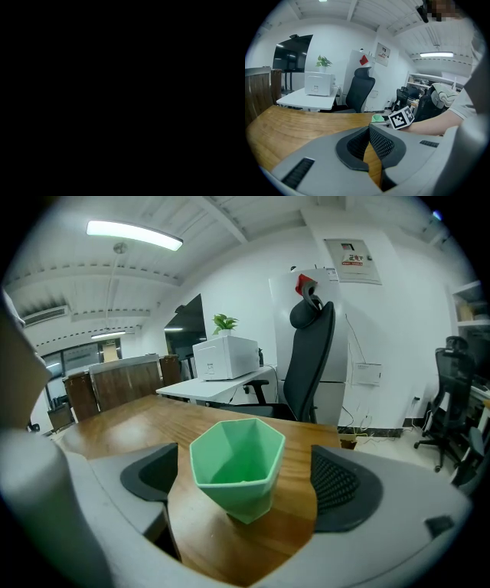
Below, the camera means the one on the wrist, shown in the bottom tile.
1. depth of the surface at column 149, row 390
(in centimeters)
110.9 cm
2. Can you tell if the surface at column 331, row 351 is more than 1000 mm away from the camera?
no
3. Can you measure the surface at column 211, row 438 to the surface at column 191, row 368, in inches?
77.6 in
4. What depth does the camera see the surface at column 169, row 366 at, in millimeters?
1313 mm
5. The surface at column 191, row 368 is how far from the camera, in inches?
72.7 in
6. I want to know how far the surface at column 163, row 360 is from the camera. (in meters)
1.230 m
